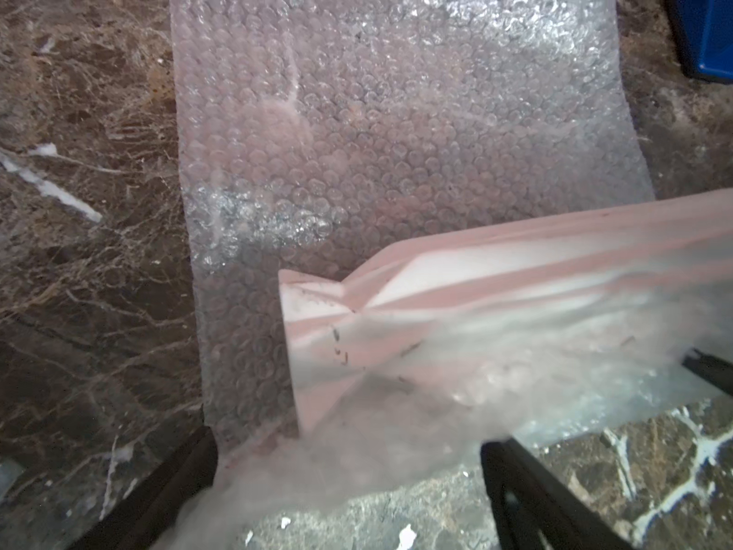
1. Check which of the spot at x=12, y=230 and the spot at x=592, y=429 is farther from the camera. Tell me briefly.
The spot at x=592, y=429 is the more distant one.
2. So how much further back is the spot at x=550, y=149 than the spot at x=62, y=302, then? Tell me briefly.
0.090 m farther.
3. The spot at x=191, y=124: more than 0.35 m from the lens or not? Write 1 for yes and 0 for no.
0
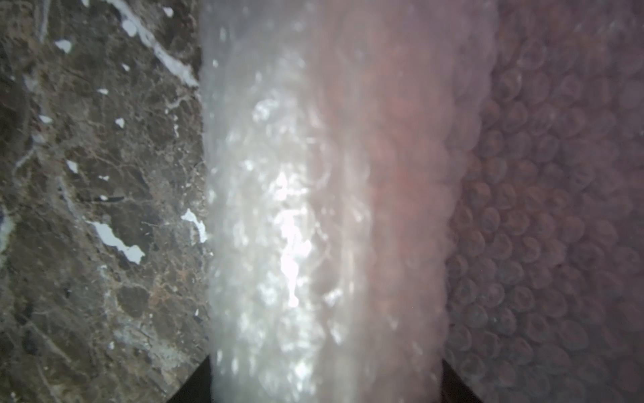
4. Check which of the marble table at x=87, y=210 and the spot at x=514, y=50 is farther from the camera. Tell me briefly.
The marble table at x=87, y=210 is the more distant one.
5. The spot at x=489, y=334: more than 0.21 m from the lens or not? Write 1 for yes and 0 for no.
0
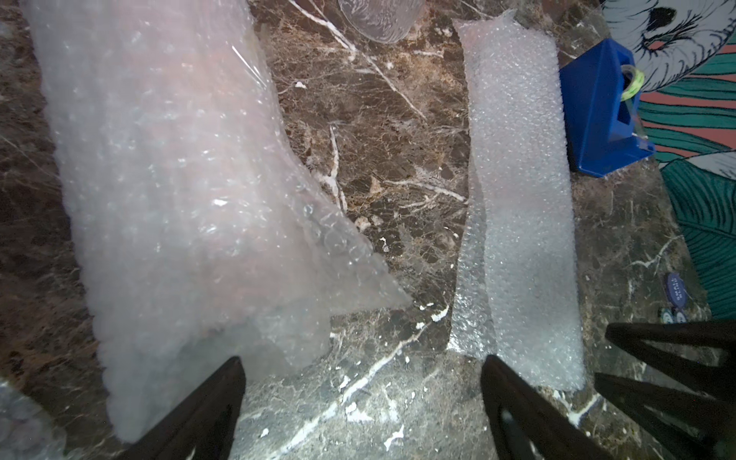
6. Check which of the spot at x=547, y=66 and the spot at x=404, y=79 is farther from the camera. Tell me briefly.
The spot at x=547, y=66 is the more distant one.
7. The flat sheet at x=521, y=218: more than 0.1 m from the lens or not? Write 1 for yes and 0 for no.
1
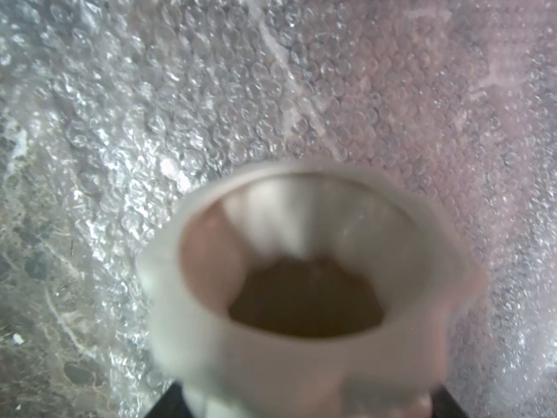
8. Check which of the spot at x=13, y=2 and the spot at x=393, y=81 is farther from the camera. Tell me briefly.
The spot at x=393, y=81 is the more distant one.
9. The spot at x=505, y=307: more than 0.5 m from the lens or not? Write 1 for yes and 0 for no.
0
